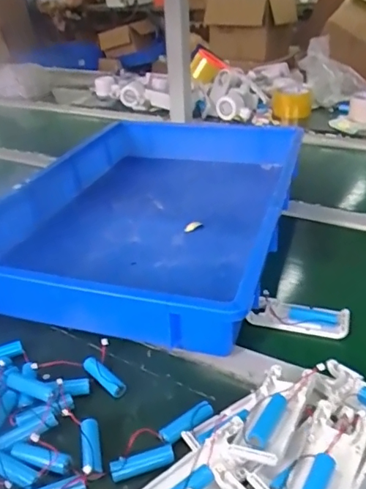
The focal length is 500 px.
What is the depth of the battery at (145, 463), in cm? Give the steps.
Endpoints: (110, 473), (173, 453)
Real size ≈ 5.2 cm
Size in pixels = √((173 − 110)² + (473 − 453)²) = 66 px
Distance = focal length × real size / size in pixels = 500 × 5.2 / 66 = 39.4 cm
